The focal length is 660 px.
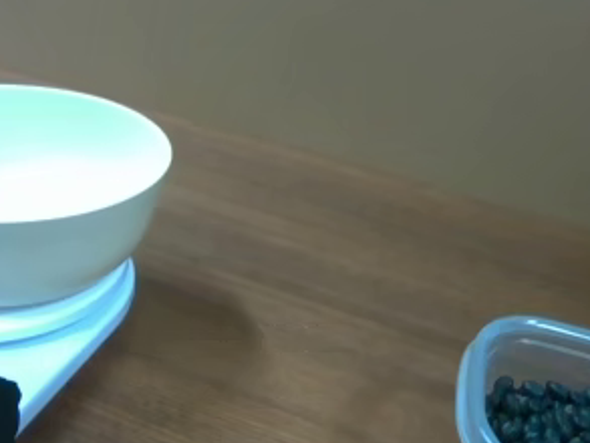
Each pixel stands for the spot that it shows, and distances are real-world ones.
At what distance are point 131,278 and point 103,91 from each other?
0.373m

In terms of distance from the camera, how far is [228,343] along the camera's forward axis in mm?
396

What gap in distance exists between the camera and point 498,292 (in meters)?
0.487

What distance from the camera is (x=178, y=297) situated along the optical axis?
0.424 meters

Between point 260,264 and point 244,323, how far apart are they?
6.6cm

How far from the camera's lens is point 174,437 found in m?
0.331

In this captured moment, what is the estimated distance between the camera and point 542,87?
563 mm

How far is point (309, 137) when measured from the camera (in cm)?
65.3

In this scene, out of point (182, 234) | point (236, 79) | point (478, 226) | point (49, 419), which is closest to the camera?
point (49, 419)

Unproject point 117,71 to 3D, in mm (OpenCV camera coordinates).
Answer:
(-187, -159, 684)

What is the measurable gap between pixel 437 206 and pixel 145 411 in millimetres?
345

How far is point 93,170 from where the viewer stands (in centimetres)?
41.4

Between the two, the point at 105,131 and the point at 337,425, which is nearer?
the point at 337,425

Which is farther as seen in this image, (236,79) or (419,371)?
(236,79)

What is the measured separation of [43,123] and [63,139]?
0.016m

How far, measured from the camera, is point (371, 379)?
1.272 feet

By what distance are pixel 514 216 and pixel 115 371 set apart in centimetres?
39.5

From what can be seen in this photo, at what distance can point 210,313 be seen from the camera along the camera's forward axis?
415 mm

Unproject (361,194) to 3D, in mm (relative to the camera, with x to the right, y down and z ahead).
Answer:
(61, -25, 590)

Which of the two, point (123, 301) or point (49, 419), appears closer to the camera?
point (49, 419)

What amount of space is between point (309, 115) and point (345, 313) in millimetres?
263

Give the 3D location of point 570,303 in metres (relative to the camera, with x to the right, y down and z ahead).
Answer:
(0.209, 0.061, 0.492)

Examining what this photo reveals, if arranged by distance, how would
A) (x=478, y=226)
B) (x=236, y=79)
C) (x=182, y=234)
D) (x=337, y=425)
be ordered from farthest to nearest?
(x=236, y=79)
(x=478, y=226)
(x=182, y=234)
(x=337, y=425)
